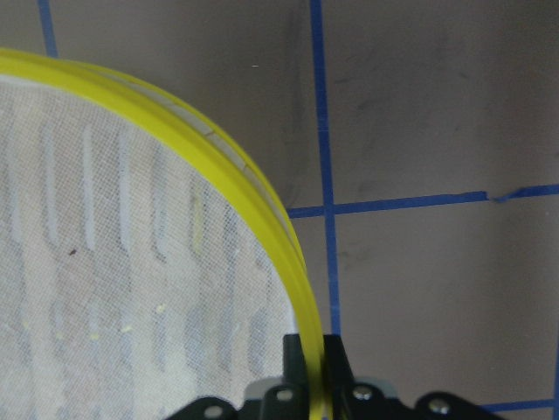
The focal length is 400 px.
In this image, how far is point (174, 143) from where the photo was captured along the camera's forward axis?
0.365 ft

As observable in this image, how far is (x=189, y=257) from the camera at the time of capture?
0.159 metres

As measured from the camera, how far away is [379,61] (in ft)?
1.202

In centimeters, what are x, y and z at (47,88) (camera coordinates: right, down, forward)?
(-8.4, -4.2, 14.2)

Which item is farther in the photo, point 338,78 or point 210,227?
point 338,78

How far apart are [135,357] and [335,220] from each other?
0.853 ft

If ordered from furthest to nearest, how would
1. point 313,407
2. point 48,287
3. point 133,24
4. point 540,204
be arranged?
point 540,204, point 133,24, point 48,287, point 313,407

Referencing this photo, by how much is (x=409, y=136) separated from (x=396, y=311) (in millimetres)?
180

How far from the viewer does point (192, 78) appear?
372 millimetres

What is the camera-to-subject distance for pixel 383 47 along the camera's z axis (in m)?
0.364

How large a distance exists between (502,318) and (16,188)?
440 mm

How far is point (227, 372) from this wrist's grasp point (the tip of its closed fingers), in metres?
0.036

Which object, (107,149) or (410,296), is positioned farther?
(410,296)

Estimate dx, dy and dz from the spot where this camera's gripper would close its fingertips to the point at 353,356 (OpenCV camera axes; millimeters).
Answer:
(62, 99, 270)

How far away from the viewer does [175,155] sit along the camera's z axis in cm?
14.3

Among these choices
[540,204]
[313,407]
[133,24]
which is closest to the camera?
[313,407]

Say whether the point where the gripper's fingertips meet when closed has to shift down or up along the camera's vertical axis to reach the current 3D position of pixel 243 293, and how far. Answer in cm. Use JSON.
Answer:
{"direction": "up", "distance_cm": 2.6}

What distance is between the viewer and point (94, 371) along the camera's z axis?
0.171 meters

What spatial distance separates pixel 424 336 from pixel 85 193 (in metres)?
0.377

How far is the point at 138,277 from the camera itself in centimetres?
16.3

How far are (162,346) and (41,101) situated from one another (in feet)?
0.346

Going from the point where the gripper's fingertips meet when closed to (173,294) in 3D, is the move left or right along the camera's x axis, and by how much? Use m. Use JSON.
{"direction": "left", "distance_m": 0.056}

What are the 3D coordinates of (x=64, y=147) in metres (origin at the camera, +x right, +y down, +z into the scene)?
(-0.083, -0.022, 0.151)

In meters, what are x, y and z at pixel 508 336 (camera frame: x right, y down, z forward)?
(0.236, 0.136, 0.423)

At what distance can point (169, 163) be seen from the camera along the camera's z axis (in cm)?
14.6

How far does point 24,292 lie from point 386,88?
1.057 ft

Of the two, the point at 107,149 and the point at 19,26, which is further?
the point at 19,26
